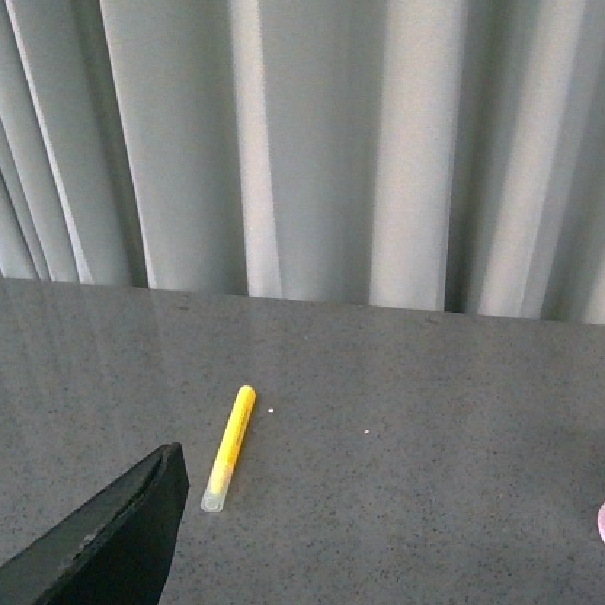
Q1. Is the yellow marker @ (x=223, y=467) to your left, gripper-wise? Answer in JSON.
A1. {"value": true}

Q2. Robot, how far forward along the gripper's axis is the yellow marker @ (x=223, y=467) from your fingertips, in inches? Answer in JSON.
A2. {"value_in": 9.8}

